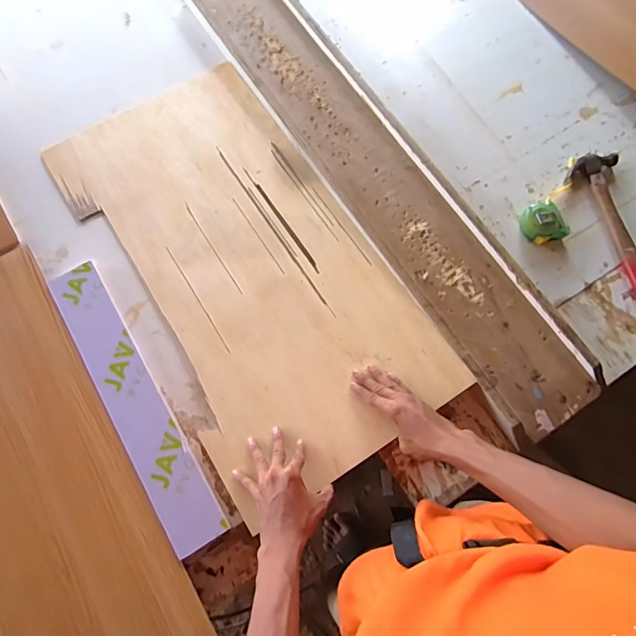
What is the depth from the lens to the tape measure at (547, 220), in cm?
79.8
